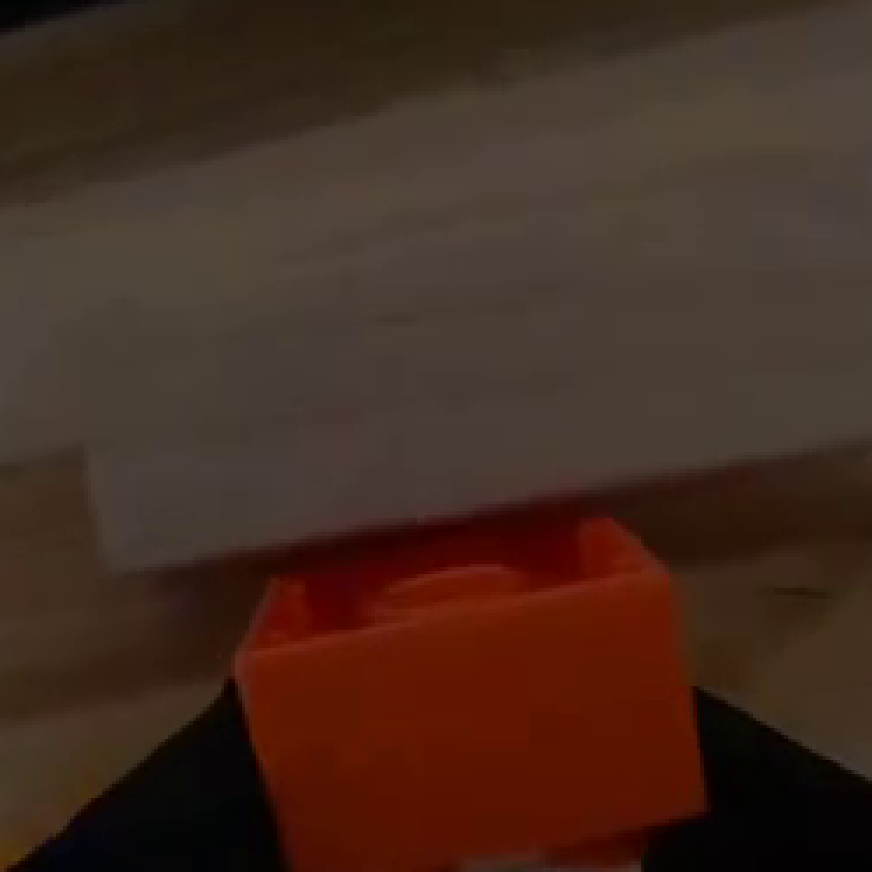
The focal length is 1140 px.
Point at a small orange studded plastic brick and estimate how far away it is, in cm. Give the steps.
Pixel: (471, 695)
Endpoints: (253, 751), (685, 663)
Size in pixels = √((685 - 253)² + (751 - 663)²) = 441 px
Actual size ≈ 3.2 cm
Depth = focal length × actual size / size in pixels = 1140 × 3.2 / 441 = 8.3 cm
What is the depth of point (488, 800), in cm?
8.4
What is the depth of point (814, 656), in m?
0.12
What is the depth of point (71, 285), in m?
0.11
